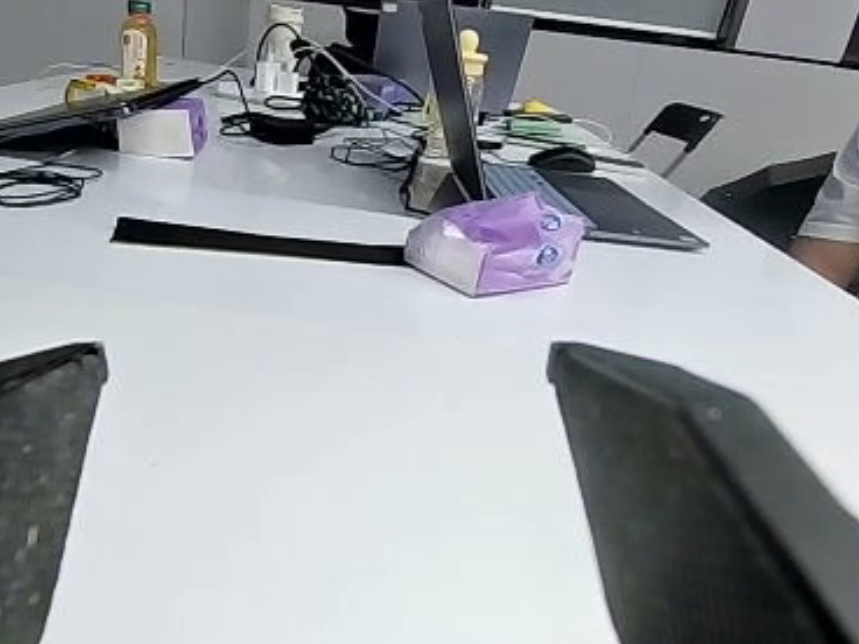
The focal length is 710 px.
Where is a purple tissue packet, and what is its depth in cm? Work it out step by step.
Location: (493, 246)
Edge pixels: (407, 258), (582, 233)
Apparent size = √((582 − 407)² + (258 − 233)²) = 177 px
True size ≈ 15.4 cm
Distance = focal length × true size ÷ apparent size = 710 × 15.4 ÷ 177 = 61.8 cm
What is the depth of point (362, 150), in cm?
109.6
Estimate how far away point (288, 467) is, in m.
0.34
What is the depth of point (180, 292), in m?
0.52
